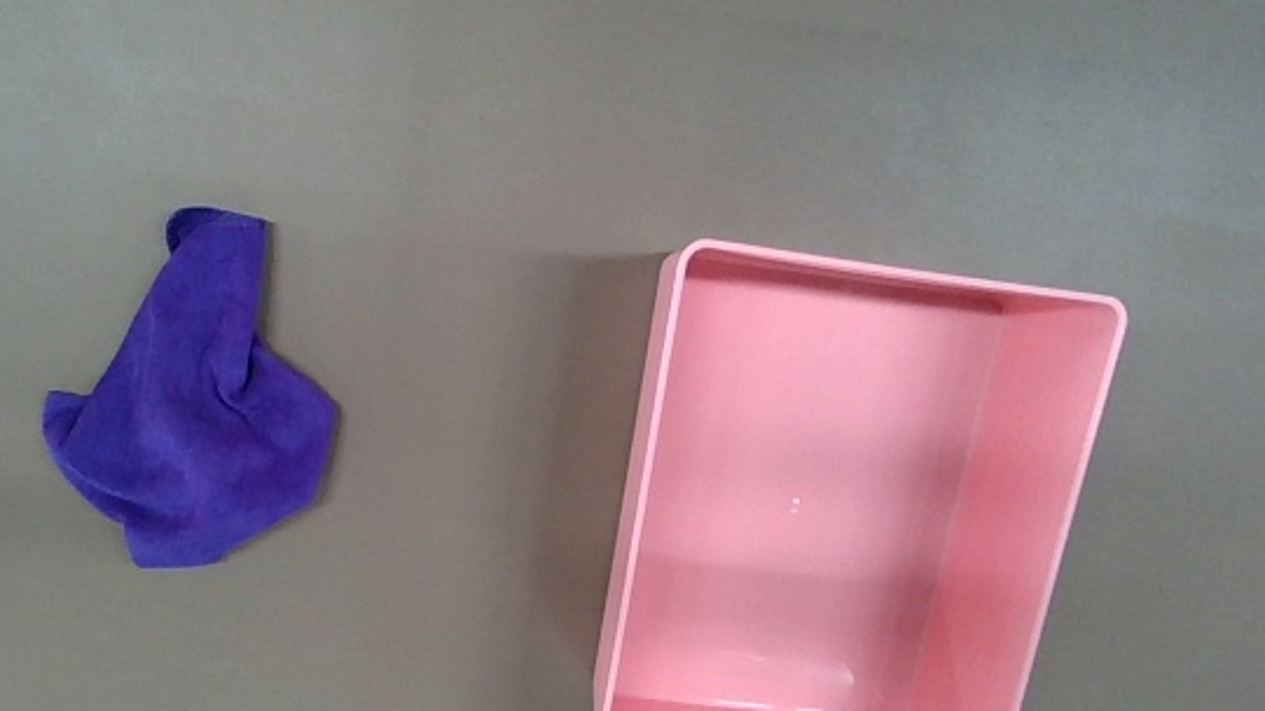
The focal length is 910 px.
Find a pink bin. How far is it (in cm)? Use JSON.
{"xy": [861, 445], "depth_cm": 58.2}
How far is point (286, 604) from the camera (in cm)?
60.3
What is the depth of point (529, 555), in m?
0.597
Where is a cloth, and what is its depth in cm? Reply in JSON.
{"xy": [202, 443], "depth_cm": 55.3}
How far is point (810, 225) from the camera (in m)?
0.556
